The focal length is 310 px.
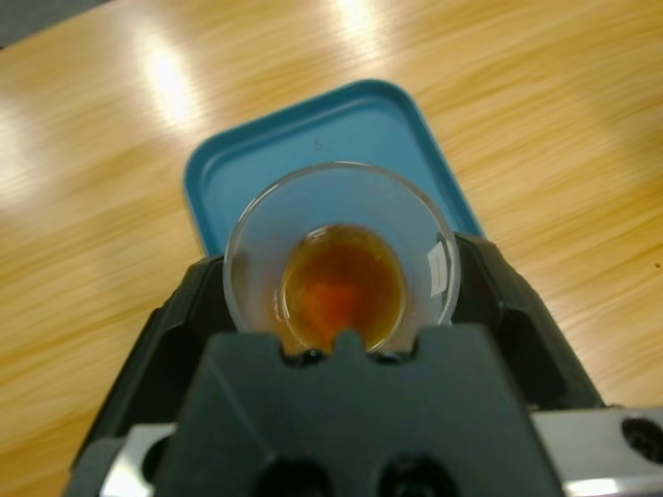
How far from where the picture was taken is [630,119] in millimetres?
221

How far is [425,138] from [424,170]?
22 mm

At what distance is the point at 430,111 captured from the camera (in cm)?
22.7

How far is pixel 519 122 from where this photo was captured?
0.731ft

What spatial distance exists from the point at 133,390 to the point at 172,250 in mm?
168

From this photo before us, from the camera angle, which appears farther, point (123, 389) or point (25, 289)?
point (25, 289)

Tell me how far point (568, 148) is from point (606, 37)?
0.366ft

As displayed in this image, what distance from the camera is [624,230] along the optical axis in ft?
0.678

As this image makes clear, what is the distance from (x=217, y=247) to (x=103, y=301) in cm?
8.5

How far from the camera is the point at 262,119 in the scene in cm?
21.7

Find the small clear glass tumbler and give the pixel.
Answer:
(341, 259)

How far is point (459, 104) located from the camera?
0.227 metres

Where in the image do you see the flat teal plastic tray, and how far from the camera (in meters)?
(322,128), 0.225 meters

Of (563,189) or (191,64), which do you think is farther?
(191,64)

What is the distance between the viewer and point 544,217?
0.210 metres

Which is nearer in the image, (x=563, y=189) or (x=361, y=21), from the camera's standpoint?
(x=563, y=189)

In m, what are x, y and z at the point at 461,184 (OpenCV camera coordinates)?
(0.086, -0.059, 0.216)

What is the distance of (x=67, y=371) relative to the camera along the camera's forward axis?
0.657ft

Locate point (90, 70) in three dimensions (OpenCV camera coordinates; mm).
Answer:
(-200, -160, 242)
